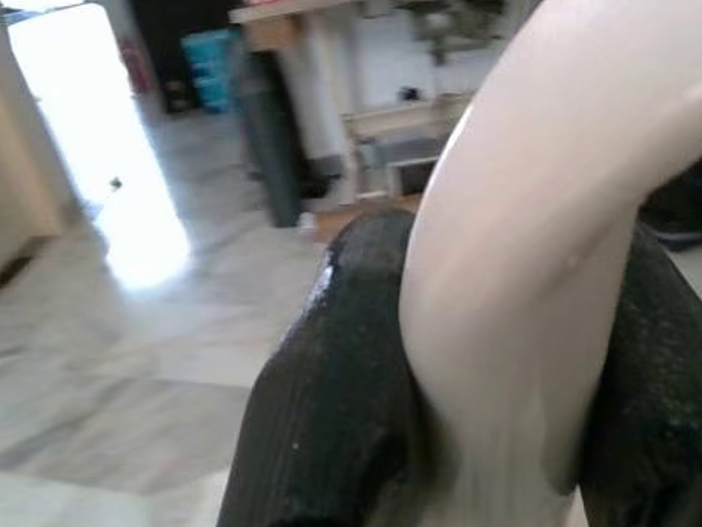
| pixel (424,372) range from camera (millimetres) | 62 |
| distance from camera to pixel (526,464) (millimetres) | 68 |
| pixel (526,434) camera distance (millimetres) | 64 |
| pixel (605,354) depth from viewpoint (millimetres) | 62 |
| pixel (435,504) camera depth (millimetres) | 75 |
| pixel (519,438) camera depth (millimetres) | 65 |
